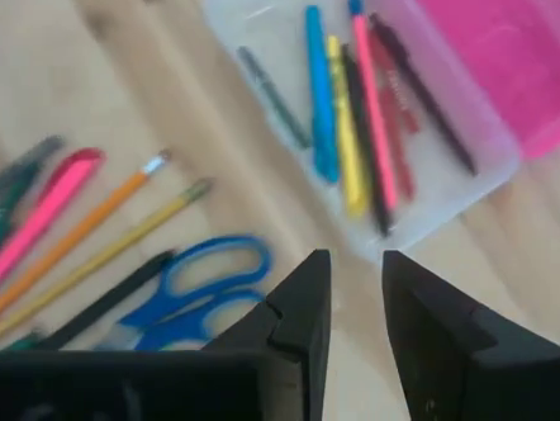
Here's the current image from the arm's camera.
Prompt: Relative to the gripper's current aim, how far over and up or down is the blue scissors? Roughly is fine.
Response: 5 inches to the left and 4 inches down, then it's aligned.

Prompt: What is the fingertip distance to the black pen at pixel (383, 32)? Roughly is fine.
Response: Looks like 10 inches.

Prompt: Is the fingertip distance to the grey pen at pixel (245, 53) shorter than 5 inches? Reply YES or NO.
Response: NO

Prompt: How much further along its pointing direction must the tool tip go to reach the level of the blue scissors? Roughly is fine.
Response: The blue scissors: 4 inches.

